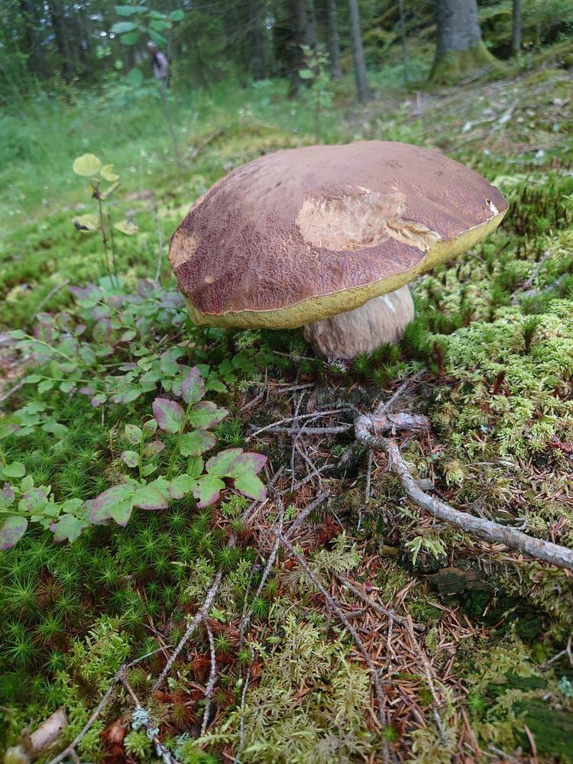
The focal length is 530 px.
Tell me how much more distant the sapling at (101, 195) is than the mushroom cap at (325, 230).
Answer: Roughly 153 mm.
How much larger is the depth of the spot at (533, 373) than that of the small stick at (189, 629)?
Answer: Roughly 65 mm.
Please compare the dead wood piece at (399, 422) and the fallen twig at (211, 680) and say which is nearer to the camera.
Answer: The fallen twig.
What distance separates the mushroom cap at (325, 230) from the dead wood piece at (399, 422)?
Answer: Roughly 124 mm.
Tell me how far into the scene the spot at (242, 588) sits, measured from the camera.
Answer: Roughly 280 mm.
